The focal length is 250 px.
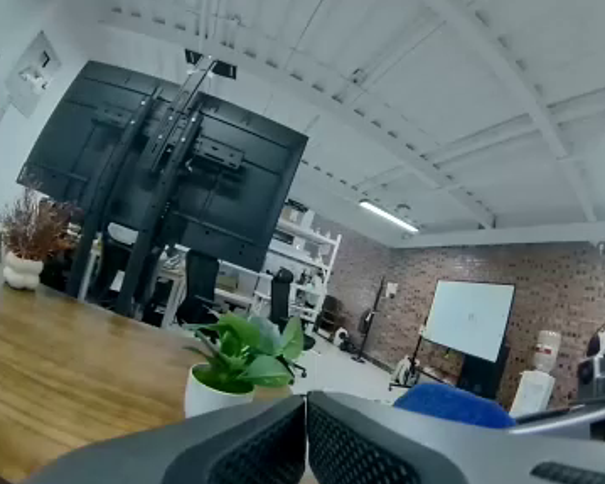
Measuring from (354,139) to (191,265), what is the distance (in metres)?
2.421

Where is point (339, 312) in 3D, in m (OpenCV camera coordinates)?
(0.714, 1.347, 4.691)

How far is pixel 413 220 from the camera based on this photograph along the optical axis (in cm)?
463.4

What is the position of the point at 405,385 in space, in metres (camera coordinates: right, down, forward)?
(1.569, 2.133, 3.306)

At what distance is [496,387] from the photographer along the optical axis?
2.295 metres

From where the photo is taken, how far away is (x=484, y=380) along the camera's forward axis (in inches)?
90.02

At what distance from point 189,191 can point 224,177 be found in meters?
0.158

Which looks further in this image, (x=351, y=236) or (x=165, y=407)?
(x=351, y=236)

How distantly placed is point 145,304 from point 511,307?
362.2cm

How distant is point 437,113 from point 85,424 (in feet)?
9.875

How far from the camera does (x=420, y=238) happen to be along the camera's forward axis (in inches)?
174.92

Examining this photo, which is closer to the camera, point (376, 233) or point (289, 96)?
point (289, 96)

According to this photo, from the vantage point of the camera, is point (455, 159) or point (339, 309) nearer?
point (455, 159)

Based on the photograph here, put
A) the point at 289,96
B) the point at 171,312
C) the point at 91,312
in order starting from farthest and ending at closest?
1. the point at 289,96
2. the point at 171,312
3. the point at 91,312

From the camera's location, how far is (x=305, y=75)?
237.6 cm

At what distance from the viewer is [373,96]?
2388mm

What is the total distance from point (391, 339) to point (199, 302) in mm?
3366

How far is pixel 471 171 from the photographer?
2.817 metres

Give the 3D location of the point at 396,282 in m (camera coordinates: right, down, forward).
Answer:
(1.755, 0.728, 4.509)

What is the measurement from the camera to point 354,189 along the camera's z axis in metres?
4.369

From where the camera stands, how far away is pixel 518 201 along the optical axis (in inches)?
113.88

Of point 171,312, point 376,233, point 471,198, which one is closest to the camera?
point 171,312

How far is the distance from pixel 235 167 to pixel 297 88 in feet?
6.332
